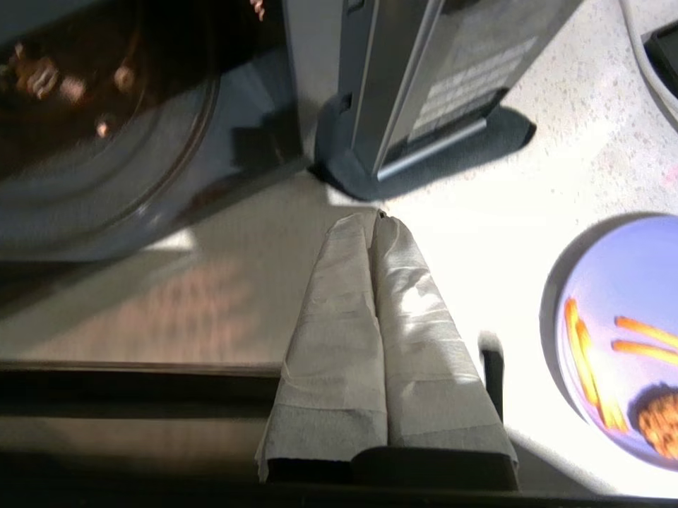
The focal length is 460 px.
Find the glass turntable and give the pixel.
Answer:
(80, 161)

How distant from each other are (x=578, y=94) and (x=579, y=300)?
0.169 metres

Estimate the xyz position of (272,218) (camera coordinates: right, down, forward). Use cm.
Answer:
(-5.3, -2.8, 36.1)

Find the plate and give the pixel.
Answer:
(666, 282)

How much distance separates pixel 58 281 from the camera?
13.68 inches

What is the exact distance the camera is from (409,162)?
359 millimetres

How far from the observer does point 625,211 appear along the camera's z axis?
0.369 meters

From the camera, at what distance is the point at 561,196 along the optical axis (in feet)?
1.206

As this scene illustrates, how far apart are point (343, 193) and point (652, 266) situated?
25.0cm

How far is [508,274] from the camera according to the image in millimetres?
358

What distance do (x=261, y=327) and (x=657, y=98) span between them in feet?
1.216

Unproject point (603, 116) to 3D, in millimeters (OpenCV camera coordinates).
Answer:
(215, -112, 377)

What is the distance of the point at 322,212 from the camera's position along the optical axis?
1.197 ft

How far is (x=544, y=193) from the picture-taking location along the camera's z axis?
1.206ft

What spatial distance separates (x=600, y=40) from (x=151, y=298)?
423 mm

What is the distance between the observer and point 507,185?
0.369m
